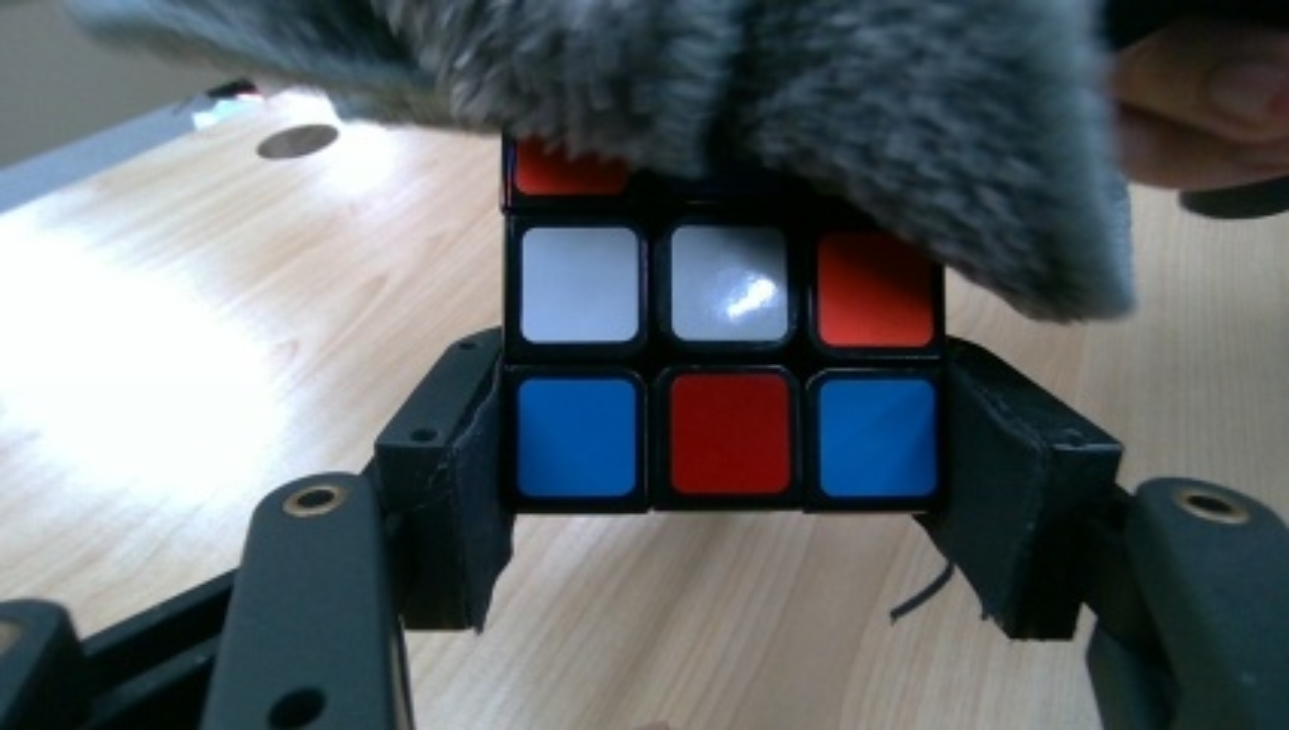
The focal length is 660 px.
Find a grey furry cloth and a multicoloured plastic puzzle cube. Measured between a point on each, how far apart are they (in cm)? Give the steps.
Grey furry cloth: at (925, 101), depth ~ 7.9 cm
Multicoloured plastic puzzle cube: at (722, 357), depth ~ 8.9 cm
Difference across the image ~ 3.8 cm
Depth difference = 8.9 - 7.9 = 1.0 cm
Straight-line distance = sqrt(difference across the image**2 + depth difference**2) = sqrt(3.8**2 + 1.0**2) = 3.9 cm
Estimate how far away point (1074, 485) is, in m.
0.070
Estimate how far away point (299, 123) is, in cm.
43.0
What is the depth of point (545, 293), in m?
0.090
